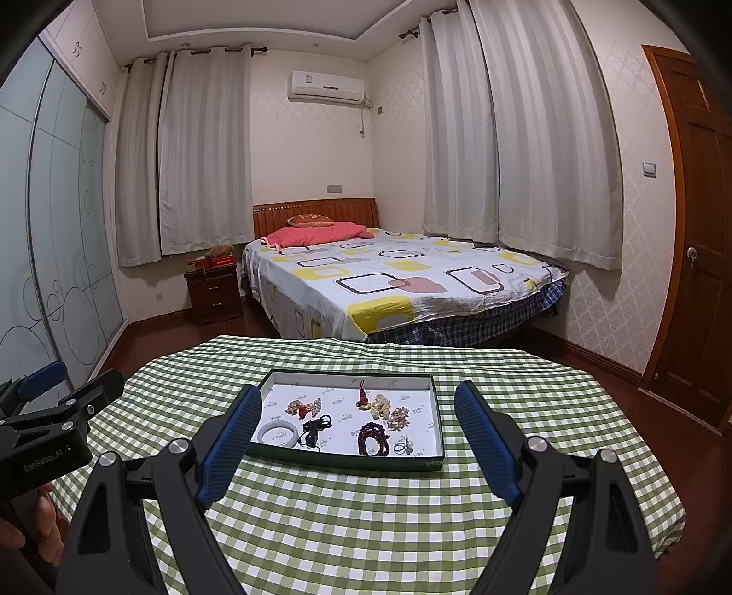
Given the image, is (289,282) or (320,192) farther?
(320,192)

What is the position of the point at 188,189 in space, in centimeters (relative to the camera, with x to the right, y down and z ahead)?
(-157.1, -99.2, 203.6)

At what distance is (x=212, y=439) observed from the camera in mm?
75

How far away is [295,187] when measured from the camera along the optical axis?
2687 millimetres

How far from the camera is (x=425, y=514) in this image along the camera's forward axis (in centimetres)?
27.1

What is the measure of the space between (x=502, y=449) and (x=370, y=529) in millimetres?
293

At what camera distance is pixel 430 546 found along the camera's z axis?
0.223 metres

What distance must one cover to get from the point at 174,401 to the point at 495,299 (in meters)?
1.159

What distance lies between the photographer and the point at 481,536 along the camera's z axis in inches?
8.81

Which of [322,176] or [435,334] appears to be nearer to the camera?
[435,334]

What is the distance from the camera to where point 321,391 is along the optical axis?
53.6cm

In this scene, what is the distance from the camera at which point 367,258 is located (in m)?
1.544

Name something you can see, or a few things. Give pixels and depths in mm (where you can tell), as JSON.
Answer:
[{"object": "black cord pendant", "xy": [315, 428]}, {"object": "green checked tablecloth", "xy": [366, 527], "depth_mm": 256}, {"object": "white bangle", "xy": [277, 433]}, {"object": "bed", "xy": [403, 283], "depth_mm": 1028}, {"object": "shallow dark-rimmed tray", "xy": [347, 462], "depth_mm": 343}, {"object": "small ring", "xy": [403, 447]}]

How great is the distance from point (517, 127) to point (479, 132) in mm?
312

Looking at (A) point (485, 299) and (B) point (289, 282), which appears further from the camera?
(B) point (289, 282)

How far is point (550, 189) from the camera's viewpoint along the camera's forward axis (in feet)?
4.311

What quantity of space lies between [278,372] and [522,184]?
69.12 inches

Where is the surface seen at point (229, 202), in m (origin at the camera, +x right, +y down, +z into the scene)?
(-1.237, -0.887, 2.283)
